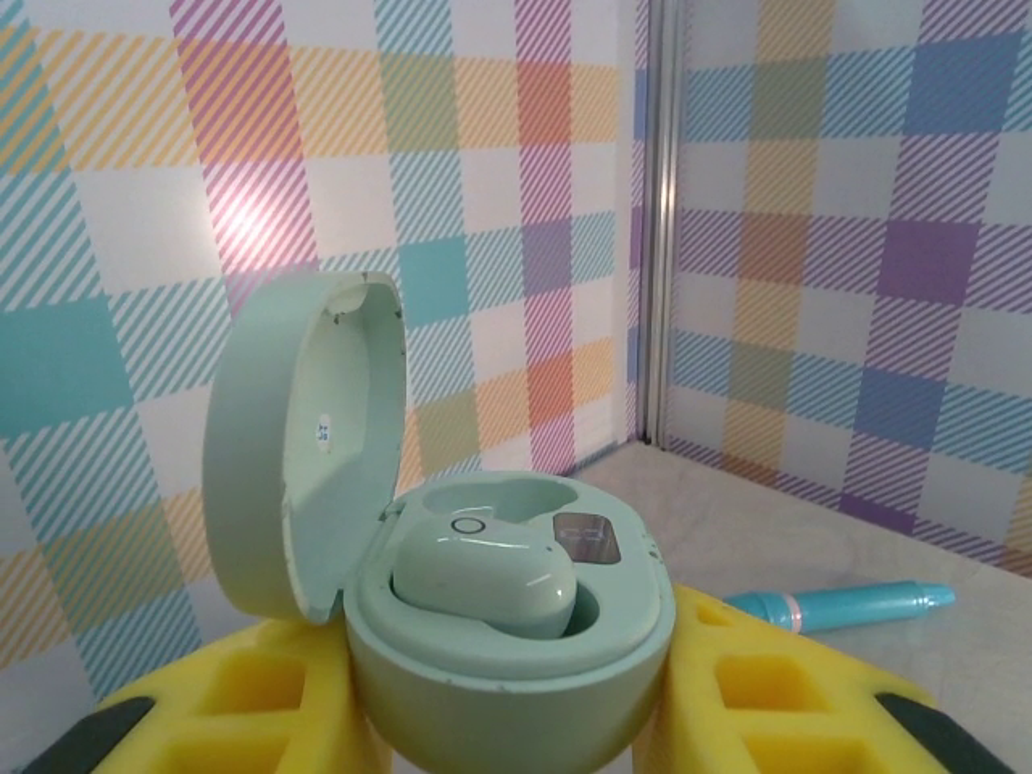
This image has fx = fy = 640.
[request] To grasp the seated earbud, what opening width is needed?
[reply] 12 millimetres
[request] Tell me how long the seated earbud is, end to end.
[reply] 20 millimetres
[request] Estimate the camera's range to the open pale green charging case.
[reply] 60 millimetres
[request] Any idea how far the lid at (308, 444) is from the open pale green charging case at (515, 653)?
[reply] 42 millimetres
